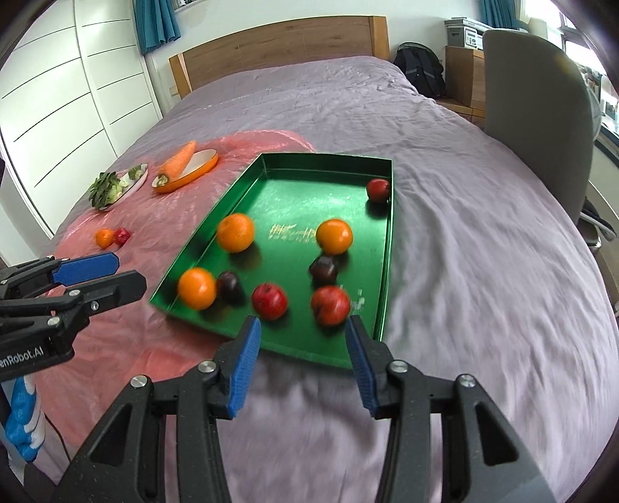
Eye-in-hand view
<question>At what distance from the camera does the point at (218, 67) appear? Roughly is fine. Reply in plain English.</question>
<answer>That's 1208 mm.</answer>
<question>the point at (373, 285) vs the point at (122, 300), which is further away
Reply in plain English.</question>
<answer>The point at (373, 285) is the more distant one.</answer>
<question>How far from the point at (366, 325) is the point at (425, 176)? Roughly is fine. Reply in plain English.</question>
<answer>My estimate is 260 mm.</answer>
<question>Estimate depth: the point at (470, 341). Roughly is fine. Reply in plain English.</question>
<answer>158 mm or so.</answer>
